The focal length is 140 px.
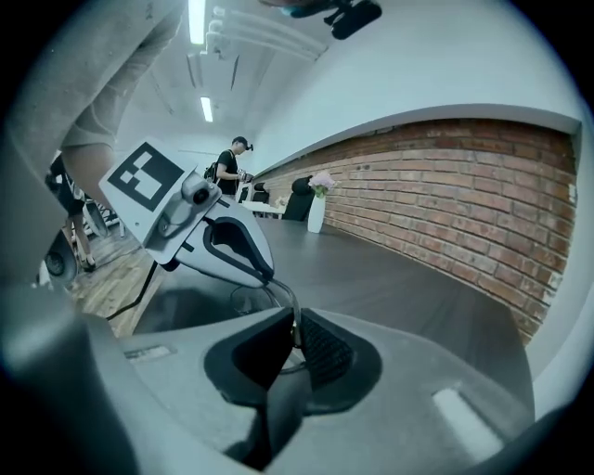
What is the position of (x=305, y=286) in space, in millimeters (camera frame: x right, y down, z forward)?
(14, 88, 246)

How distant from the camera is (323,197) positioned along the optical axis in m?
0.687

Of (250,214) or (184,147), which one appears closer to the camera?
(250,214)

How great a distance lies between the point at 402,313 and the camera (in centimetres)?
19.1

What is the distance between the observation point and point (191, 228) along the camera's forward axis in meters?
0.126

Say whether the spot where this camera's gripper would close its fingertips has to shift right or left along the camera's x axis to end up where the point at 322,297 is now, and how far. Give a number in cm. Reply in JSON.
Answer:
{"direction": "right", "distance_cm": 4.7}

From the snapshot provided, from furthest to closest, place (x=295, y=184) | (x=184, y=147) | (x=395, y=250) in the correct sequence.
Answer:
(x=184, y=147), (x=295, y=184), (x=395, y=250)

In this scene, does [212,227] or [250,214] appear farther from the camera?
[250,214]

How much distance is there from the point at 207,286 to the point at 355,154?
43.72 inches

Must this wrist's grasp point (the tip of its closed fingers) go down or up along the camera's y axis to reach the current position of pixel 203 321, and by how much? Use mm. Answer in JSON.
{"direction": "down", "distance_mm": 45}

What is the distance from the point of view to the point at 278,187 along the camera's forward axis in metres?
2.206

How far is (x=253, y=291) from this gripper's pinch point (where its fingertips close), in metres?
0.123

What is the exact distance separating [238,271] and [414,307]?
1.017 ft

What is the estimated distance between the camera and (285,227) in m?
0.744

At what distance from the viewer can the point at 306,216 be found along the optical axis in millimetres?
1209

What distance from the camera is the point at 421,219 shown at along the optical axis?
0.527m

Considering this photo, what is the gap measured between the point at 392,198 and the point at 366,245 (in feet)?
1.015

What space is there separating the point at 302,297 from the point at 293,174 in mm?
1798

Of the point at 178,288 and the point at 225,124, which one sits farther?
the point at 225,124

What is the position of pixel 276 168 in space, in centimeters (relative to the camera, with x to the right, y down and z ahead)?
(-40.5, -126.3, 238.3)

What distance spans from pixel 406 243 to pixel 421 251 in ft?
0.276

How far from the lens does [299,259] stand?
0.360 metres

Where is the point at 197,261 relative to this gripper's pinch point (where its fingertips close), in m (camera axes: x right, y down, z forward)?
(-0.097, -0.029, 0.018)

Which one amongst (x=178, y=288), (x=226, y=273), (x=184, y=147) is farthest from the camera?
(x=184, y=147)

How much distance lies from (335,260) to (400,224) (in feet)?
1.614

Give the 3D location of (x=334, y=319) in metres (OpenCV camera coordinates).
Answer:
(0.025, 0.056, 0.086)

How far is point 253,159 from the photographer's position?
12.008 ft
